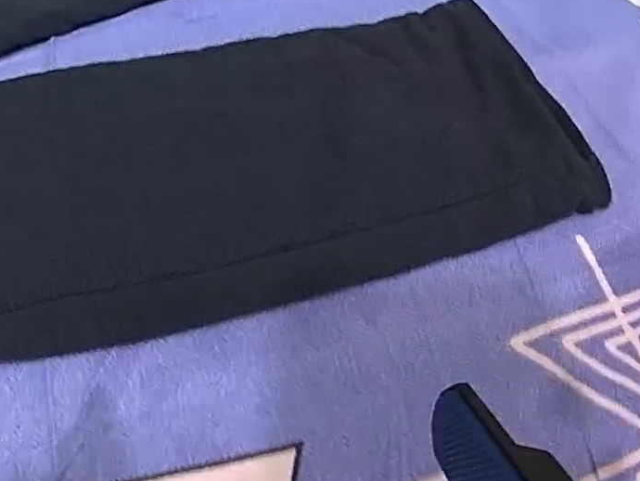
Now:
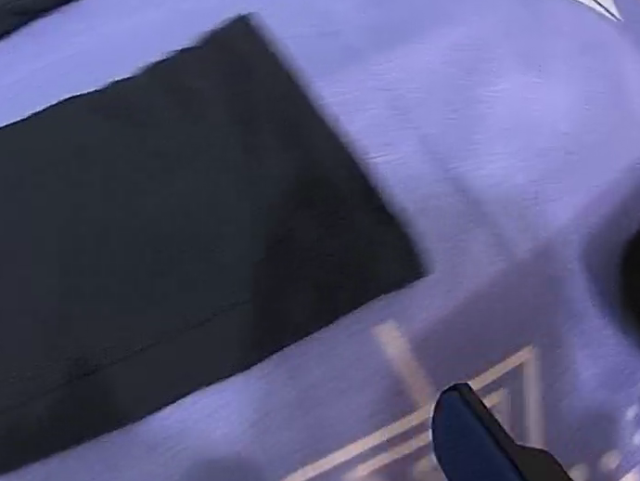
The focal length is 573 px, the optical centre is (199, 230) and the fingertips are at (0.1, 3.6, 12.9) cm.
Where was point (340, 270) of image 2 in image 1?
[549, 189]
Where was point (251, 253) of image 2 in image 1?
[484, 163]
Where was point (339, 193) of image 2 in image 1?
[549, 134]
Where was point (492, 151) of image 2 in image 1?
out of view
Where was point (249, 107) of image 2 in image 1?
[478, 61]
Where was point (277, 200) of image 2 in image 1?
[503, 130]
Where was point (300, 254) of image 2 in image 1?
[519, 172]
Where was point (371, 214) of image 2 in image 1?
[574, 152]
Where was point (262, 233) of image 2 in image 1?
[493, 151]
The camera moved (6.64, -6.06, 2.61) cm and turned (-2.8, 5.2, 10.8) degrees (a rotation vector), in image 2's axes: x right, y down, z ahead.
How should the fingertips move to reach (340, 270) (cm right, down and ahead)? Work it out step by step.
Same point in image 1: (549, 189)
Lens distortion: too large to triangulate
Depth by eye: about 17.0 cm
Right of the camera = (x - centre x) * depth / focal length = (340 - 199) * 17.0 / 573 = 4.2 cm
Down from the camera = (y - centre y) * depth / focal length = (270 - 230) * 17.0 / 573 = 1.2 cm
From the fingertips = (right, down, depth) - fingertips = (4.2, 1.2, 17.0) - (0.1, 3.6, 12.9) = (4.1, -2.4, 4.1) cm
Between the fingers? no
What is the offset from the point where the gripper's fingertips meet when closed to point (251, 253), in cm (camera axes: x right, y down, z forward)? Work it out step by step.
Same point in image 1: (484, 163)
Lens distortion: too large to triangulate
Depth by eye: about 17.9 cm
Right of the camera = (x - centre x) * depth / focal length = (251 - 199) * 17.9 / 573 = 1.6 cm
Down from the camera = (y - centre y) * depth / focal length = (253 - 230) * 17.9 / 573 = 0.7 cm
From the fingertips = (right, down, depth) - fingertips = (1.6, 0.7, 17.9) - (0.1, 3.6, 12.9) = (1.5, -2.9, 5.0) cm
Between the fingers? no
